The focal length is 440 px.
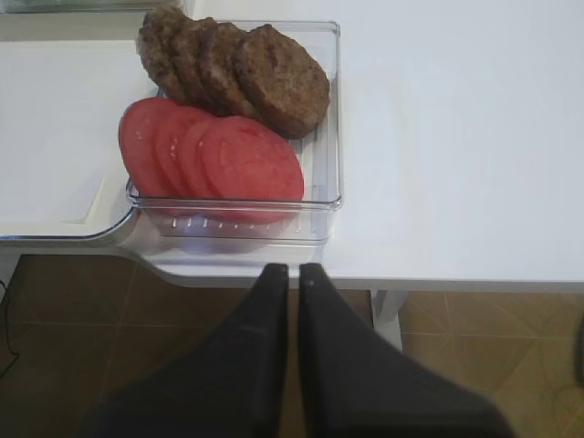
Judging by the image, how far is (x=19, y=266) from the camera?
127.7cm

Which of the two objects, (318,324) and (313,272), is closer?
(318,324)

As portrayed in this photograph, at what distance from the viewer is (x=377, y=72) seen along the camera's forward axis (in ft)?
1.35

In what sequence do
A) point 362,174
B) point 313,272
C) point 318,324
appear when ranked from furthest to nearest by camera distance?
point 362,174 → point 313,272 → point 318,324

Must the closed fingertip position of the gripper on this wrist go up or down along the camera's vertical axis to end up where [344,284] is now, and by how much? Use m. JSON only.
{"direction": "down", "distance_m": 0.028}

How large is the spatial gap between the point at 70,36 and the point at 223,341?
0.46 m

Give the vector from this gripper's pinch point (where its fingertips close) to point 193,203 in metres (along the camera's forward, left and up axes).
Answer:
(0.146, 0.060, 0.027)

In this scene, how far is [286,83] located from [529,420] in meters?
1.02

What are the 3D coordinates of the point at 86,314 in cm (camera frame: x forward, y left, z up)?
(118.8, 55.1, -28.9)

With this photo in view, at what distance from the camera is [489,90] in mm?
396

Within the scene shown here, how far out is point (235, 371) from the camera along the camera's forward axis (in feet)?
0.21

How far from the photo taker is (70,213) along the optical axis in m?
0.32

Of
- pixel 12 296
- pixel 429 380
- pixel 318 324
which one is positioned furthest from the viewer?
pixel 12 296

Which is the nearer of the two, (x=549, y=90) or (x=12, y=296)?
(x=549, y=90)

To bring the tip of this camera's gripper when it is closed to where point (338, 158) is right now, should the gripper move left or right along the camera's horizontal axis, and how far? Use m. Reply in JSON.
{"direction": "right", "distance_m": 0.032}

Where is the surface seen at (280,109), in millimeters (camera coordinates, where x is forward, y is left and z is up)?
(325, 10, 70)

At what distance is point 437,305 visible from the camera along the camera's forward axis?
1.15 meters

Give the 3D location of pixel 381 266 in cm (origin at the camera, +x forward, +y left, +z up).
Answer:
(29.6, -5.8, -4.1)

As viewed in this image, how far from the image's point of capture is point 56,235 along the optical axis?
28.1 centimetres

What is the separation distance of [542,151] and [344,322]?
0.33m

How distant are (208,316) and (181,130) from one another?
958 millimetres

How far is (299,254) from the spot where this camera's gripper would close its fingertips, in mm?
179

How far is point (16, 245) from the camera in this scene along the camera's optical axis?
0.28 meters

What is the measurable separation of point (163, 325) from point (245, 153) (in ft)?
3.21

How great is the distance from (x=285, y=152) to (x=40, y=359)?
43.19 inches

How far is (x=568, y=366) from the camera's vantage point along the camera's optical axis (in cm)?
106.0

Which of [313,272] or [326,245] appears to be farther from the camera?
[326,245]
